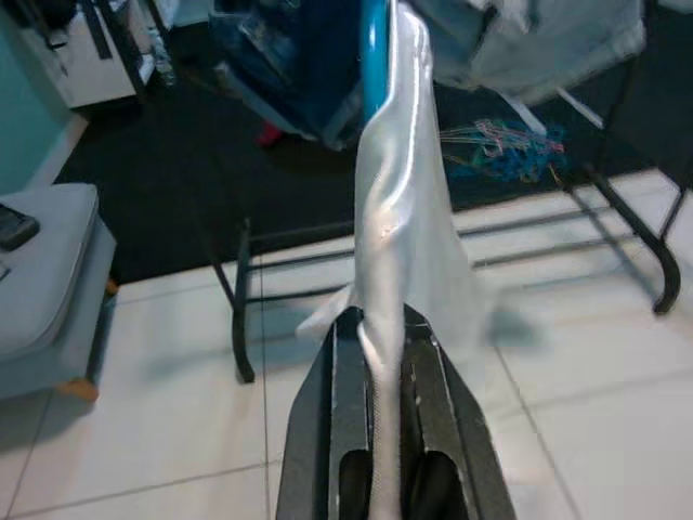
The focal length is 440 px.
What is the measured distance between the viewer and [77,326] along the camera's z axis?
836mm

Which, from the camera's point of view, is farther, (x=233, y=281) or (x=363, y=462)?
(x=233, y=281)

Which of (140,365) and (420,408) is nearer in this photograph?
(420,408)

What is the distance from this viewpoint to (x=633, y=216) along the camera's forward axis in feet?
3.248

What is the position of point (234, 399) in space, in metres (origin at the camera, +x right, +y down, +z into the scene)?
(-0.232, 0.283, 0.872)

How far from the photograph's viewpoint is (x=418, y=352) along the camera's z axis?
0.255ft

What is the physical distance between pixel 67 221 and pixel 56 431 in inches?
16.36

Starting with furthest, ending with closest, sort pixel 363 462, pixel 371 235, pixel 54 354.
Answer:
pixel 54 354 → pixel 371 235 → pixel 363 462

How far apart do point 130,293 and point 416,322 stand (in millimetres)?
1125

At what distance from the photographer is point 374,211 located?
9.3 centimetres

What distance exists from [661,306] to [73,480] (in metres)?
1.234

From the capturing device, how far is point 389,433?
0.076 m

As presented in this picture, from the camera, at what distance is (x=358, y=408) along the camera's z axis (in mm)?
68

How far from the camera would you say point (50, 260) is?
31.40 inches

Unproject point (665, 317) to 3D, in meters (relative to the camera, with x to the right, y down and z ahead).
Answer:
(0.688, 0.133, 0.949)

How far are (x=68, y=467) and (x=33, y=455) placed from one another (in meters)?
0.081

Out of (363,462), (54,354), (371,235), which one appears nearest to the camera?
(363,462)

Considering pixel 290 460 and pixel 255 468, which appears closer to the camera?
pixel 290 460

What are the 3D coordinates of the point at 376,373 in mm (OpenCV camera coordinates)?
(5, 21, 78)

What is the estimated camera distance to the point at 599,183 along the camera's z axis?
3.594 ft

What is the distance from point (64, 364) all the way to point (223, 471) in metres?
0.353

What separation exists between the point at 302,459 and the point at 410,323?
0.032 meters

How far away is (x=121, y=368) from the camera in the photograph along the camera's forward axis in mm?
926
